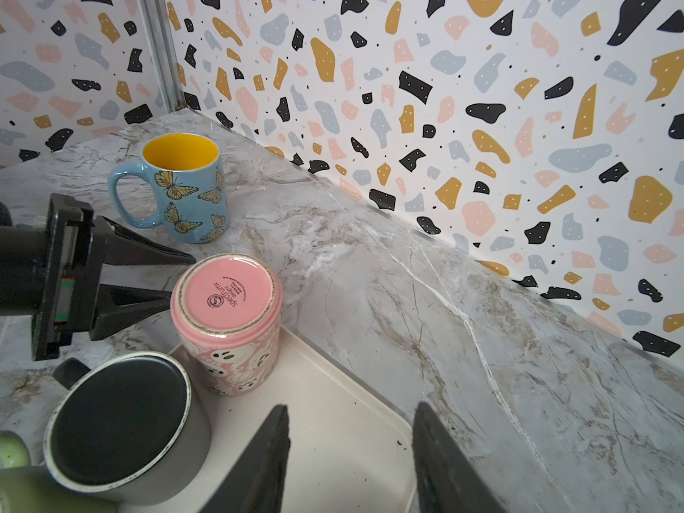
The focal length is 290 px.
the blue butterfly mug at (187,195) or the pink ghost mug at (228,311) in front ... The pink ghost mug
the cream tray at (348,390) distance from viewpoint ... 32.2 centimeters
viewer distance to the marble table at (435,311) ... 41.8 centimeters
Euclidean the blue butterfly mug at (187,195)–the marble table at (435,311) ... 36.0 centimeters
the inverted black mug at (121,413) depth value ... 19.9 centimeters
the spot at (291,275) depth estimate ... 41.3 centimeters
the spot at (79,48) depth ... 51.2 centimeters
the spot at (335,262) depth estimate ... 44.3 centimeters
